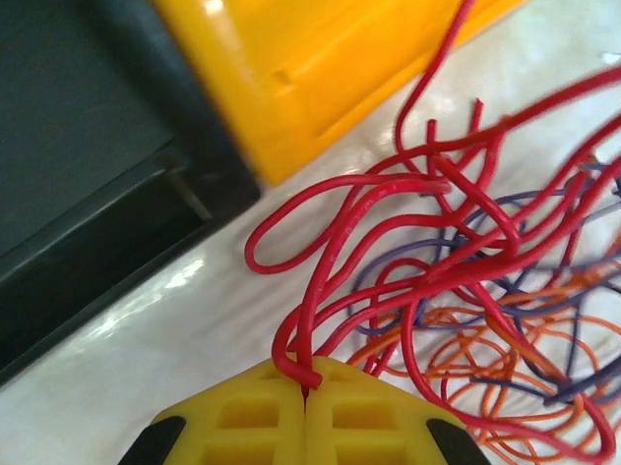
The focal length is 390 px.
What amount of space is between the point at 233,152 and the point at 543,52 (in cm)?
12.8

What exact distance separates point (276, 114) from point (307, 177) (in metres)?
0.049

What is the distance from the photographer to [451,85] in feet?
0.450

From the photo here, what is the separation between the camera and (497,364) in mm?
141

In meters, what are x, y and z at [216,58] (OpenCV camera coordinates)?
(-0.017, -0.031, 0.069)

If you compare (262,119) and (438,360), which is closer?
(262,119)

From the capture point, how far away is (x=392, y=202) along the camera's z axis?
0.135 m

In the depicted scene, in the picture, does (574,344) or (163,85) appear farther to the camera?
(574,344)

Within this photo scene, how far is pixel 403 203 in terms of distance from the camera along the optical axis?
136 millimetres

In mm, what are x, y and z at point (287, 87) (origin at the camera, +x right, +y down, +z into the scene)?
(-5, -30, 81)

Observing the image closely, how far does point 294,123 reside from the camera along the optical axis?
0.087 metres

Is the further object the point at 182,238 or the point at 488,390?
the point at 488,390

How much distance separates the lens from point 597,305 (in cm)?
15.1

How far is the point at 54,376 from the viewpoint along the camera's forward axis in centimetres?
11.8

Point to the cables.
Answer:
(466,293)

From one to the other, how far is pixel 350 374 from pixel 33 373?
4.04 inches

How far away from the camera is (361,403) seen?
72 millimetres

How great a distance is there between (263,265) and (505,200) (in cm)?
9.0
